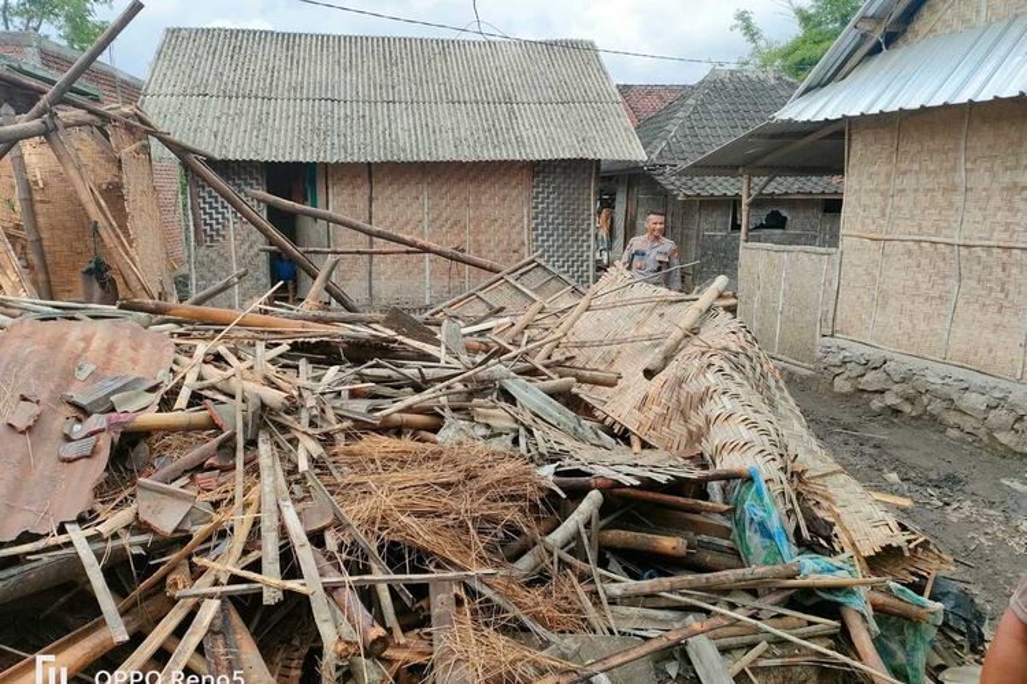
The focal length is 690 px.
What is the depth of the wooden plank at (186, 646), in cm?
243.6
